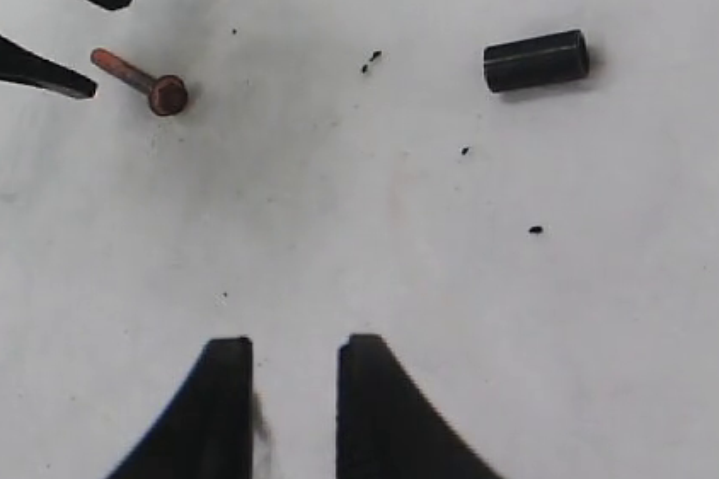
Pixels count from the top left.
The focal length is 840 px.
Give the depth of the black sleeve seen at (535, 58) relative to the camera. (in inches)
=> 11.9 in
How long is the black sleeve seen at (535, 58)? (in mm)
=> 37 mm
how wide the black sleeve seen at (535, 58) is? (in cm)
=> 1.8 cm
